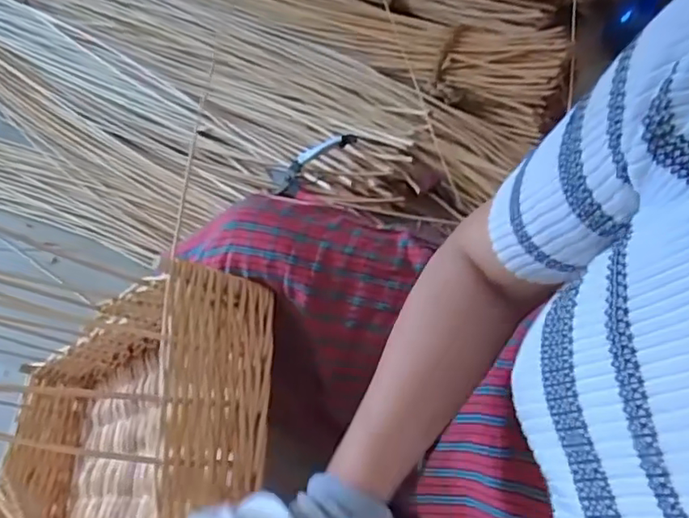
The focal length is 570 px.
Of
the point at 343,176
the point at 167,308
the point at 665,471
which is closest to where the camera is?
the point at 665,471

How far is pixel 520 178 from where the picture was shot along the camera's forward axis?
1.202 feet

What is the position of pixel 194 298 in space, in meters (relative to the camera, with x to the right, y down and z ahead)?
(-0.140, 0.037, 0.533)

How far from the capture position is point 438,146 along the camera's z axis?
103.2 centimetres

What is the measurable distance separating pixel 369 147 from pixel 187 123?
369 millimetres

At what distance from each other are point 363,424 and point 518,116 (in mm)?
829

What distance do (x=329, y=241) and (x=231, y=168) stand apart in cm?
54.9

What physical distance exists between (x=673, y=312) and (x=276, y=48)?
1.062 meters

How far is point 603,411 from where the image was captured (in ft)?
0.868

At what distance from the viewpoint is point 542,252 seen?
0.352m

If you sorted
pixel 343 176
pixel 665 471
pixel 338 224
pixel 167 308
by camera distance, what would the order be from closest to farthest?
pixel 665 471, pixel 167 308, pixel 338 224, pixel 343 176

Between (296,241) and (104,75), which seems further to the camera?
(104,75)

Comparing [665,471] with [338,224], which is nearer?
[665,471]

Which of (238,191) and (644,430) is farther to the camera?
(238,191)

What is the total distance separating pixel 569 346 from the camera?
0.292 meters

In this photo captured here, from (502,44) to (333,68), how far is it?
1.062 ft

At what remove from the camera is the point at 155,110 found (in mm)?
1139

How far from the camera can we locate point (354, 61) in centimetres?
112.5

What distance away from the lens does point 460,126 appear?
3.466ft

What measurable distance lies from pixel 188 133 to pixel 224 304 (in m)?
0.652

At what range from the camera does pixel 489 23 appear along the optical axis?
3.717 ft

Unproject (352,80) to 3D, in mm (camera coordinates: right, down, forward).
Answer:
(15, -343, 1098)

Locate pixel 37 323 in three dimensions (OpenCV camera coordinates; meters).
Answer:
(-0.539, 0.113, 1.002)
